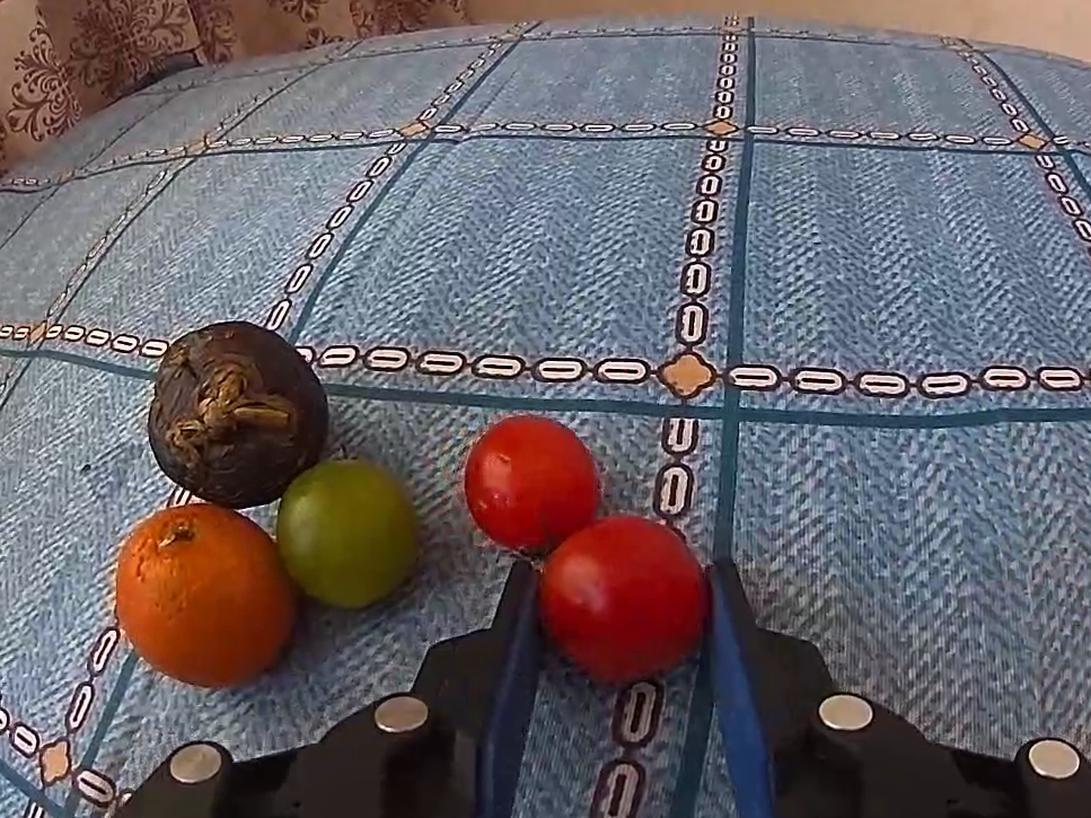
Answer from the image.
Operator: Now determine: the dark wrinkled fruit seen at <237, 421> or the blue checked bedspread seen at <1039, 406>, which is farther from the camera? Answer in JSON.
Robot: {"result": "blue checked bedspread"}
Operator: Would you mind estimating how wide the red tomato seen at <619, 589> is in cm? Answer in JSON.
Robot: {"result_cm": 2.8}
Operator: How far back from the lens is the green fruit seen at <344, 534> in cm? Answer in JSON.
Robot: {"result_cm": 12.2}
